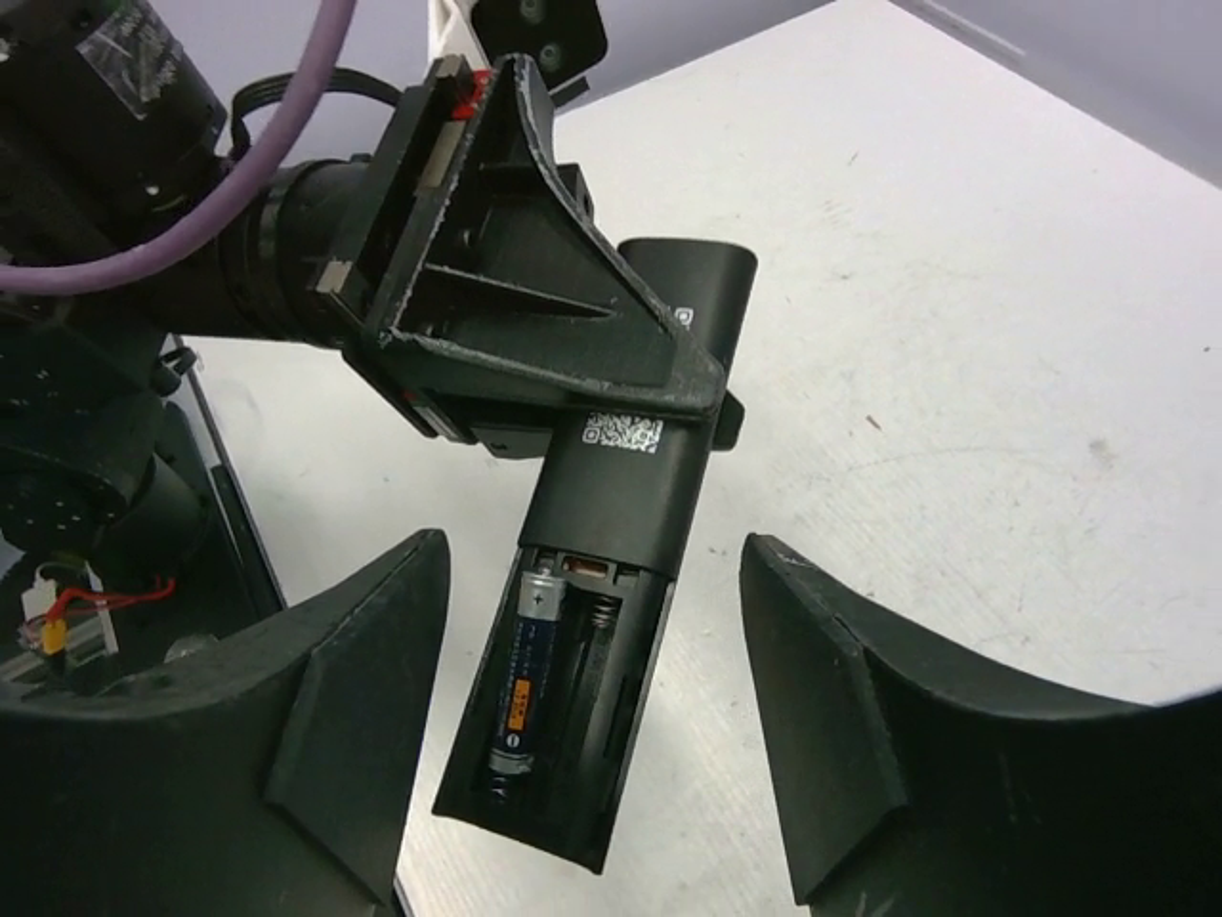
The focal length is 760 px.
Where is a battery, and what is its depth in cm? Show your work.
Pixel: (541, 597)
Edges: (508, 778), (546, 567)
Size in the image = √((546 - 508)² + (778 - 567)²) = 214 px
Real size ≈ 4.4 cm
Distance = focal length × real size / size in the image = 760 × 4.4 / 214 = 15.6 cm
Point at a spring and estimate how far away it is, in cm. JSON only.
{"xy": [604, 612], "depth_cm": 16.4}
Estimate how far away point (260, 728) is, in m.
0.070
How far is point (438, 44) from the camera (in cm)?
22.1
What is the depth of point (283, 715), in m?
0.075
